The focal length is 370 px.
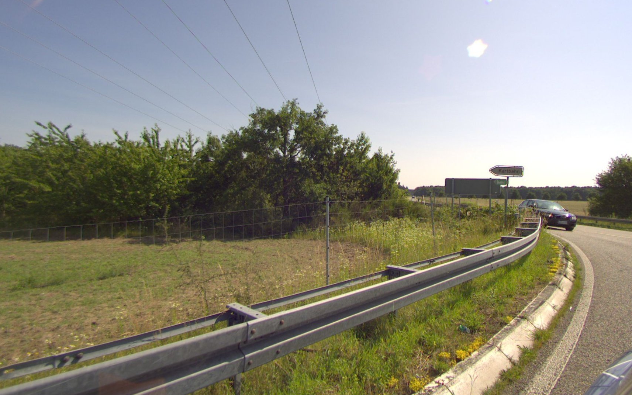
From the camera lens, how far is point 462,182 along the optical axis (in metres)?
17.9

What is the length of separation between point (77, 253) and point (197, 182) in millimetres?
10015

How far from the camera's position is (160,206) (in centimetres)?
2018

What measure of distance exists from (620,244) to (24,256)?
20.1 metres

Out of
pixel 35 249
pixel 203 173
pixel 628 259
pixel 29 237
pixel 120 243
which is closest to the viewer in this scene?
pixel 628 259

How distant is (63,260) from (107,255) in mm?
1339

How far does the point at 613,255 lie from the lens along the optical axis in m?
8.93

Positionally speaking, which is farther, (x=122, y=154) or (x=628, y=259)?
(x=122, y=154)

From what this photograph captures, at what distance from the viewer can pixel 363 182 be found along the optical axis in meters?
24.6

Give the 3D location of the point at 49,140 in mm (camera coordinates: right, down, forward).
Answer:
(-14978, -3101, 20700)

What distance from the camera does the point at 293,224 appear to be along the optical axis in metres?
19.9

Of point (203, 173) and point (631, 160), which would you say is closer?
point (203, 173)

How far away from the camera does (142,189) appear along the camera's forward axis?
1970 centimetres

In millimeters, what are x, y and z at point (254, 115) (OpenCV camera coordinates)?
(-3638, -4681, 21716)

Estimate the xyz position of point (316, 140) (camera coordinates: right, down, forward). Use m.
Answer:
(0.02, -2.97, 19.76)

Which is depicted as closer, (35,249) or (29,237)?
(35,249)

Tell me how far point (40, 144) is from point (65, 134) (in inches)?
67.6

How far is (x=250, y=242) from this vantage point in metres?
17.0

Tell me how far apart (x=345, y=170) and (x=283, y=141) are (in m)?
5.10

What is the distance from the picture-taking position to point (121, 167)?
65.9 ft

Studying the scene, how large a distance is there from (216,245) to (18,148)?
14523 millimetres

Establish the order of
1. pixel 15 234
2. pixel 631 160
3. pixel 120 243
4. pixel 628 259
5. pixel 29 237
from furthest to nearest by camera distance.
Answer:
pixel 631 160
pixel 15 234
pixel 29 237
pixel 120 243
pixel 628 259

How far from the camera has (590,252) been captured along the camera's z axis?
9.29 meters
